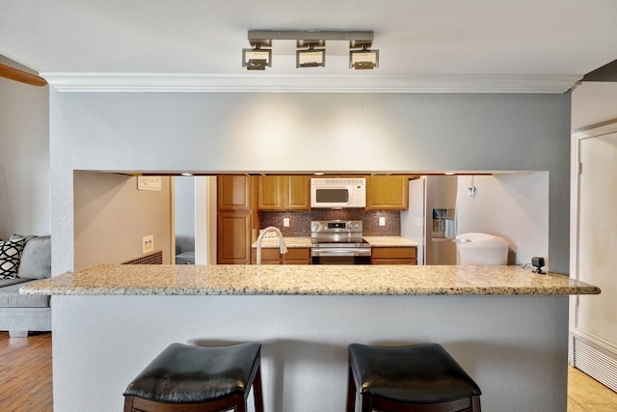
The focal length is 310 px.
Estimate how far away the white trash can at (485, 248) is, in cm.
185.7
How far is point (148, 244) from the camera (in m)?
2.210
